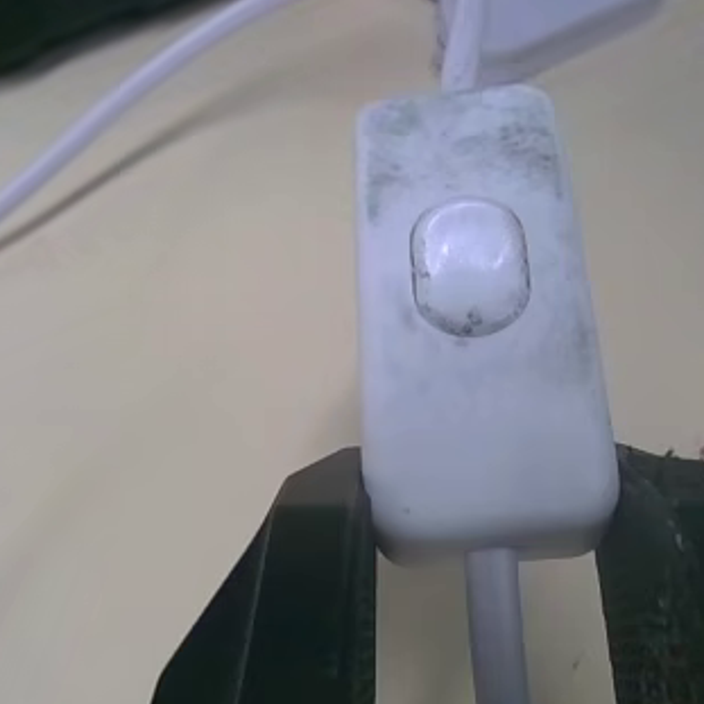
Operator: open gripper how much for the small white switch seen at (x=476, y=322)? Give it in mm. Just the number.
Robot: 11
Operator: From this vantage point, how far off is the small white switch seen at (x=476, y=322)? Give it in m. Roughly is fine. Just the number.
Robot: 0.09
